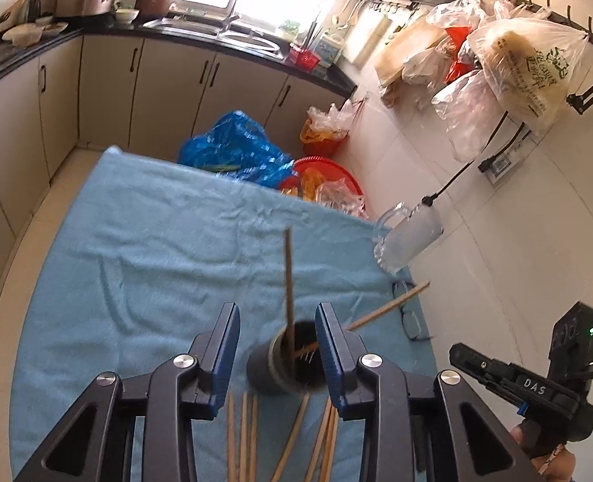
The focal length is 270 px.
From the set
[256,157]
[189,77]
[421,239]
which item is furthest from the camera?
[189,77]

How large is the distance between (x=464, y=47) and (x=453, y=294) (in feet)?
2.176

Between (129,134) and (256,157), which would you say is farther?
(129,134)

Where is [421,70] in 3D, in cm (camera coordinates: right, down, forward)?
(41.9, -55.4, 67.0)

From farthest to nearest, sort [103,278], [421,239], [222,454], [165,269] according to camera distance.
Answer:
[421,239] > [165,269] > [103,278] > [222,454]

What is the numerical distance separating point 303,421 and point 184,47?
1372 mm

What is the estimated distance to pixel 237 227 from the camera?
1.439 ft

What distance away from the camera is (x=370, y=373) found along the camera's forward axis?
74 millimetres

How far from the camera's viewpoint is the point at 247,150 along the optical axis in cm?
76.1

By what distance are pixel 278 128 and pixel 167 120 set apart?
0.597 m

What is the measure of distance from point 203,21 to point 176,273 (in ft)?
5.415

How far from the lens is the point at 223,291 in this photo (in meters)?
0.357

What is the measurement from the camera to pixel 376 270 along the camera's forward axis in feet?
1.786

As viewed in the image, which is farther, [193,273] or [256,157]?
[256,157]

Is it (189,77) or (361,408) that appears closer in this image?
(361,408)

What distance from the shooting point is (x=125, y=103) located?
1042 mm

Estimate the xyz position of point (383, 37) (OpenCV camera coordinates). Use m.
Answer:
(0.455, -1.008, 0.987)

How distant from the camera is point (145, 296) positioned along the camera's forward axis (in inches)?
11.64

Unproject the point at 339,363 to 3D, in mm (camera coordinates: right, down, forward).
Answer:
(15, 40, 80)

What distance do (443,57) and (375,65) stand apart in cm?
34.9

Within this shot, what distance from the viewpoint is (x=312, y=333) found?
282mm

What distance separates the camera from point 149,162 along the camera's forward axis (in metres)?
0.427

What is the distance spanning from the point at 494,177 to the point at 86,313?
840 millimetres
